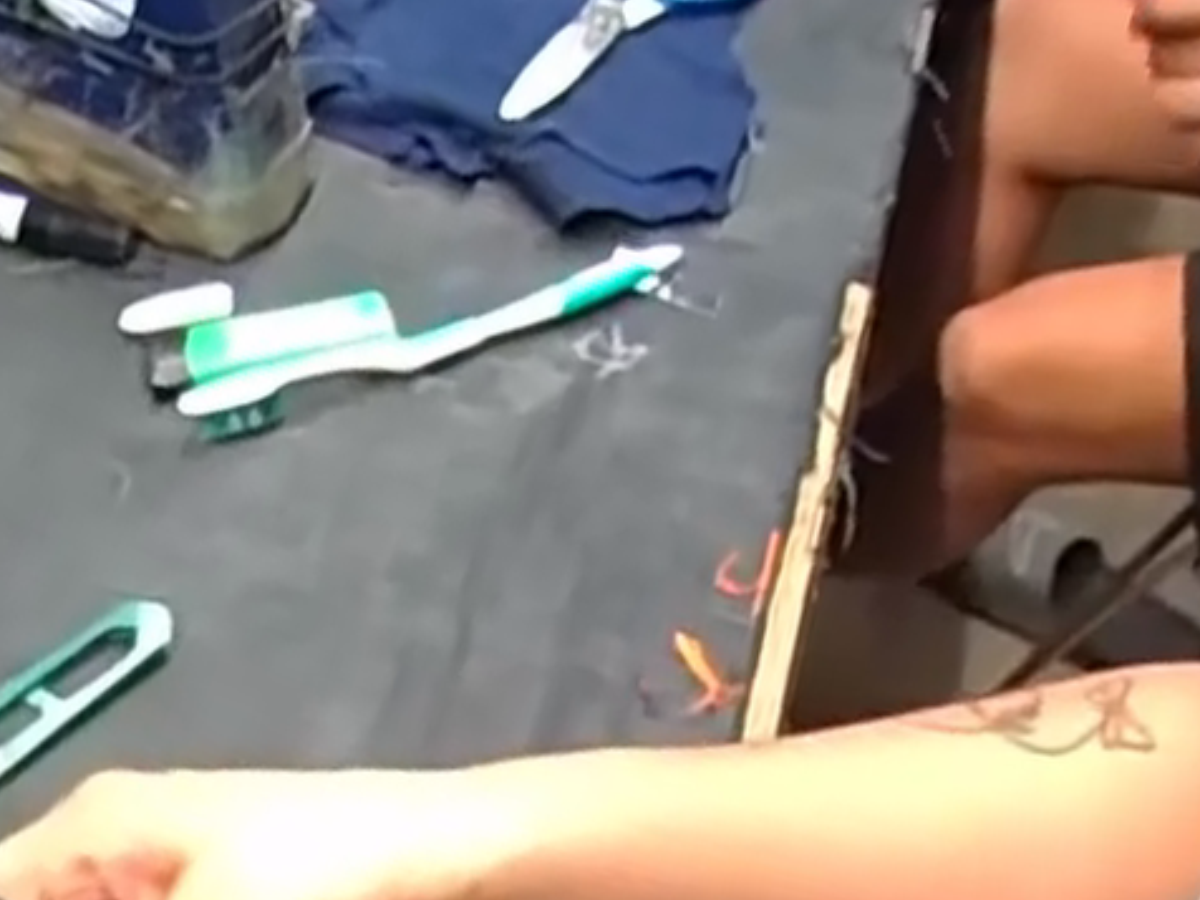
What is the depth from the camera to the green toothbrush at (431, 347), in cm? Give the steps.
Opposite edges: (179, 413), (684, 256)
Real span across the view ≈ 17.4 cm
Apparent span = √((684 − 179)² + (413 − 256)²) = 529 px
Focal length ≈ 1760 px
Distance from the camera = focal length × real span ÷ apparent span = 1760 × 17.4 ÷ 529 = 57.9 cm
